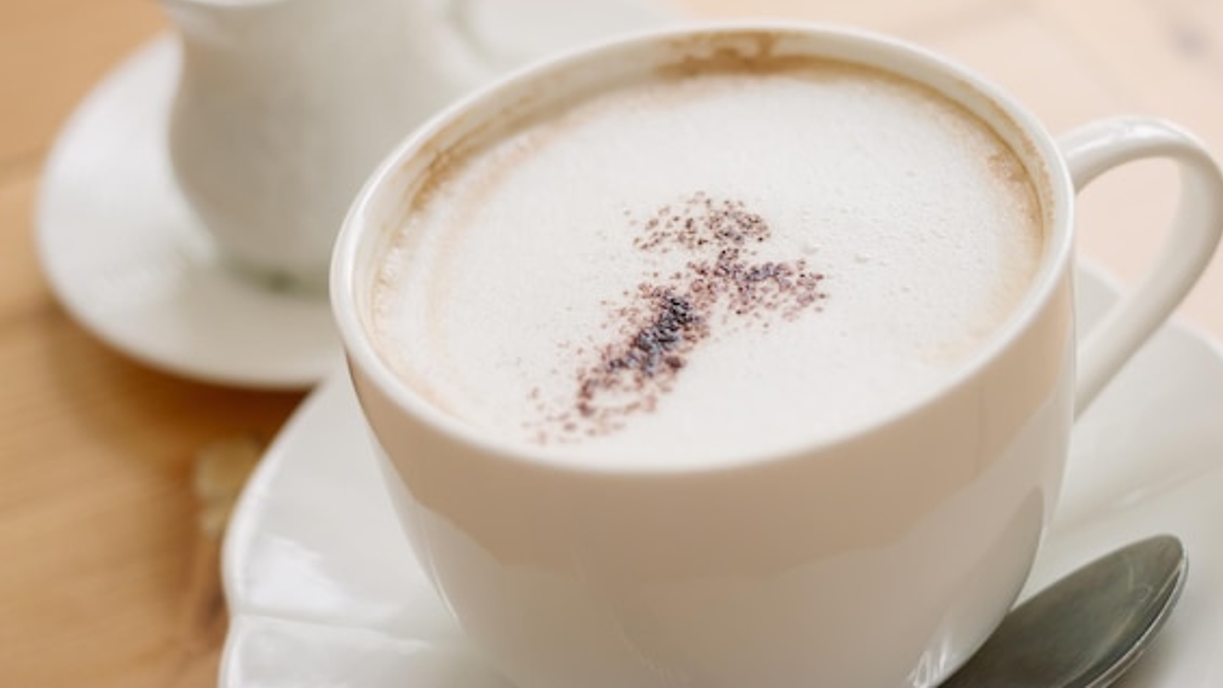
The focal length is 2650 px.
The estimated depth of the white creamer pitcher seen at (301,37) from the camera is 47.4cm.
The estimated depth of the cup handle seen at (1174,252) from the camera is 38.7cm.
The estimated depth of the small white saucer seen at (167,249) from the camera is 49.7cm.
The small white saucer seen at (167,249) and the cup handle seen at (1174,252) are 20.1cm apart.
